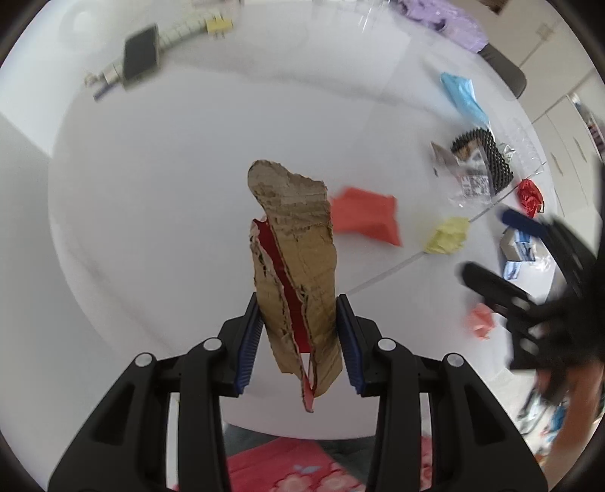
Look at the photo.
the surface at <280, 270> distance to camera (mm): 94
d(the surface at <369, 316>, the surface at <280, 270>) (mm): 158
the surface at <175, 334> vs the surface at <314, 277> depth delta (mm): 102
